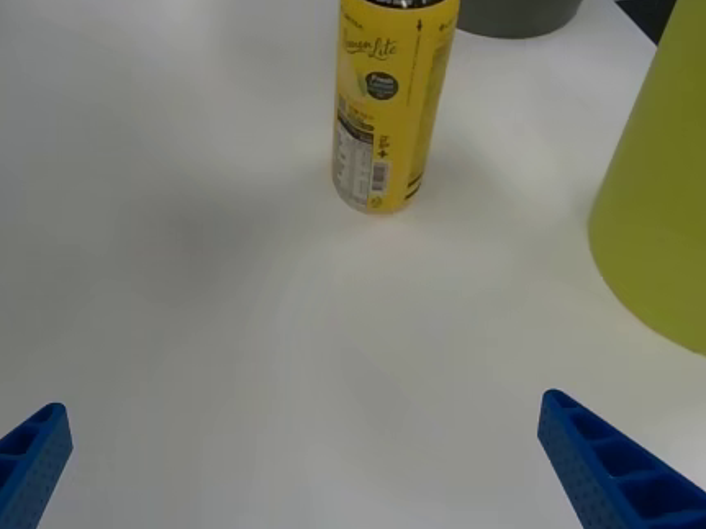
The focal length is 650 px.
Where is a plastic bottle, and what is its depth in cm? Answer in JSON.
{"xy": [393, 56], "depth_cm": 33.4}
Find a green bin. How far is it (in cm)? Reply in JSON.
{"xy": [664, 210], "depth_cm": 34.3}
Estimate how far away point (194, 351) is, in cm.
38.2
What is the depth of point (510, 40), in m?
0.55
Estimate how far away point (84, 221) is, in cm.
43.2
